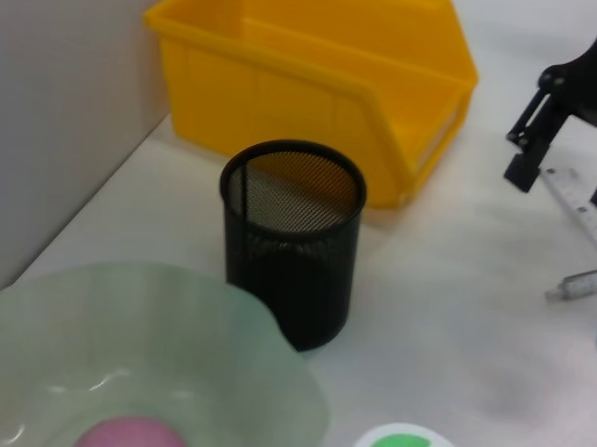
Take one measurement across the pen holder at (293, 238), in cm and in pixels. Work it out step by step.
Physical span ≈ 7.4 cm
Edge pixels: (225, 246), (355, 246)
Span in the image = 355 − 225 = 130 px
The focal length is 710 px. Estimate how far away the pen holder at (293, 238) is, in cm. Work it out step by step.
Depth = focal length × physical span ÷ span in the image = 710 × 7.4 ÷ 130 = 40.4 cm
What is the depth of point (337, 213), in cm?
44.4
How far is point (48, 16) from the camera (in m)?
0.445
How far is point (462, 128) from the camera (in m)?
0.607
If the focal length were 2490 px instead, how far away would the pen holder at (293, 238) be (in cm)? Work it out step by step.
Depth = focal length × physical span ÷ span in the image = 2490 × 7.4 ÷ 130 = 141.7 cm
